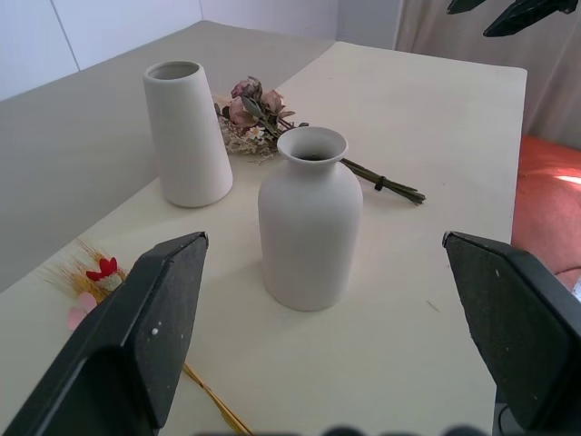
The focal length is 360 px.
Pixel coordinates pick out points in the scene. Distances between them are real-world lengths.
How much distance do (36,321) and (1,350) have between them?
0.096ft

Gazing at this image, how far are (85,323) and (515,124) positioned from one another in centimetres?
63.3

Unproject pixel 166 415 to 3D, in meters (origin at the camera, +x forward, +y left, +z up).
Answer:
(0.071, 0.025, -0.039)

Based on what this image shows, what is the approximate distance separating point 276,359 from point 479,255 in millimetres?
220

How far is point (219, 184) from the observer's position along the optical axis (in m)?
0.395

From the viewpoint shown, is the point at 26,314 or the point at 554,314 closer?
the point at 554,314

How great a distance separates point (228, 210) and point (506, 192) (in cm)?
32.5

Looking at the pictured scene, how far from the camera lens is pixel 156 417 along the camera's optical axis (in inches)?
2.63

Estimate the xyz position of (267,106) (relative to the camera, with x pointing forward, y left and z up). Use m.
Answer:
(0.468, 0.030, 0.150)

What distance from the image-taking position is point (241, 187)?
1.400 feet

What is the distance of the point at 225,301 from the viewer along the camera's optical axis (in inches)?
12.25

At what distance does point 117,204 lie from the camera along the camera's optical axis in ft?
1.337

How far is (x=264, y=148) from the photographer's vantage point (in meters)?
0.464

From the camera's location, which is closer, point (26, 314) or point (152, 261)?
point (152, 261)

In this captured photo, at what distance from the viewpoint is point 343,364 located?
0.270 m

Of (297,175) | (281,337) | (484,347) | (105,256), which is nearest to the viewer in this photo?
(484,347)

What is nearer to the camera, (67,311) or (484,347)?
(484,347)

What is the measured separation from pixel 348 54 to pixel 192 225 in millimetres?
590

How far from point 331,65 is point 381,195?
0.427 metres

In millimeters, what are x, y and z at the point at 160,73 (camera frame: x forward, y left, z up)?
(342, 126, 143)

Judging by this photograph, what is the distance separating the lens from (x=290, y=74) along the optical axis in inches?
27.15

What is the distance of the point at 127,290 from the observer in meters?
0.067

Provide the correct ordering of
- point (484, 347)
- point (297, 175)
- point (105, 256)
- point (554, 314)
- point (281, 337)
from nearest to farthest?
point (554, 314), point (484, 347), point (297, 175), point (281, 337), point (105, 256)
